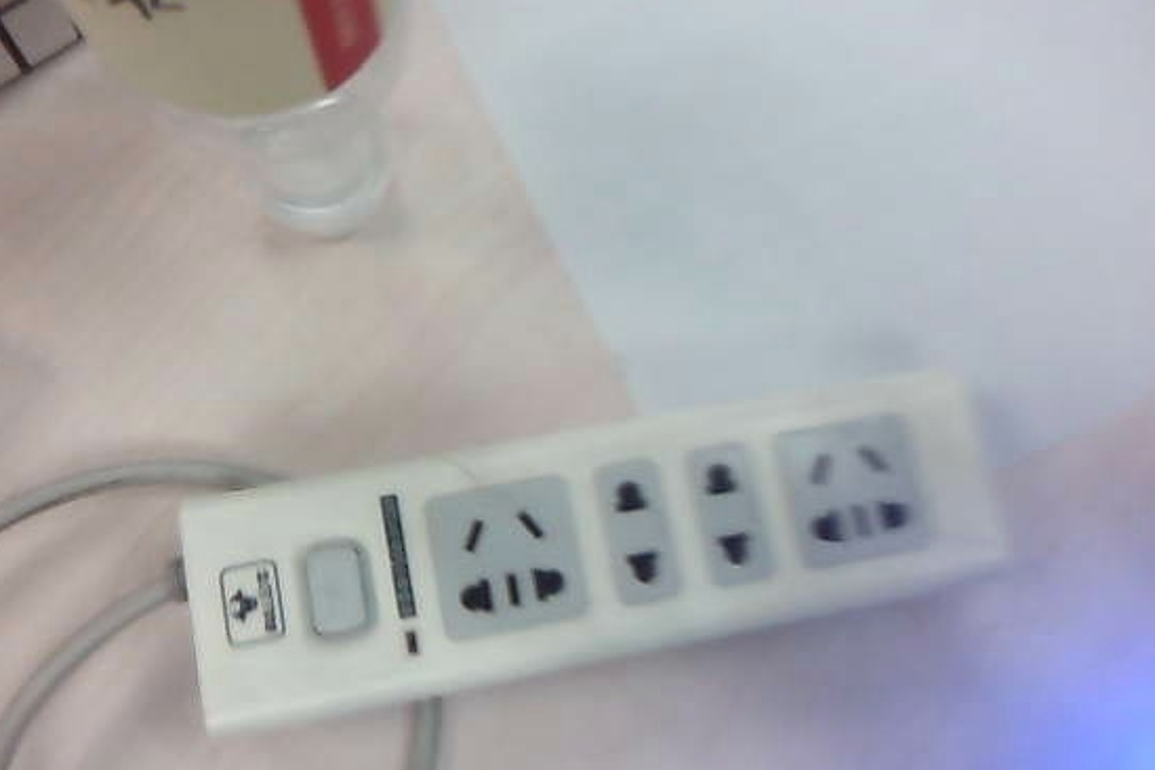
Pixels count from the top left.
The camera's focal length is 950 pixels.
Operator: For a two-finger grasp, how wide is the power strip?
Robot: approximately 55mm
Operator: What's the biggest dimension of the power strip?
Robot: approximately 193mm
